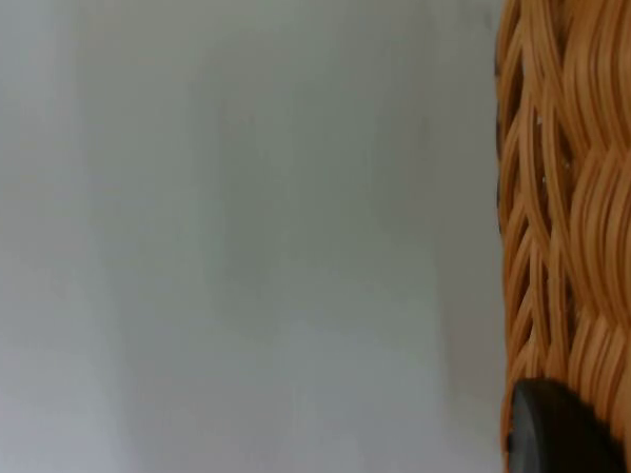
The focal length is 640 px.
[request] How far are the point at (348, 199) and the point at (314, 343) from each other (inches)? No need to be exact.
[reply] 2
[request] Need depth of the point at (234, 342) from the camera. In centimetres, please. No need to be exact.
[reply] 21
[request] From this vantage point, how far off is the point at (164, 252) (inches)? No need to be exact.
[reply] 8
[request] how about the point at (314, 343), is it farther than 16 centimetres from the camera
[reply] Yes
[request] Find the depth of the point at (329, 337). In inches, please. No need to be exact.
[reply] 9
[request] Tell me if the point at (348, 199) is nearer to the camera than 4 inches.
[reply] No
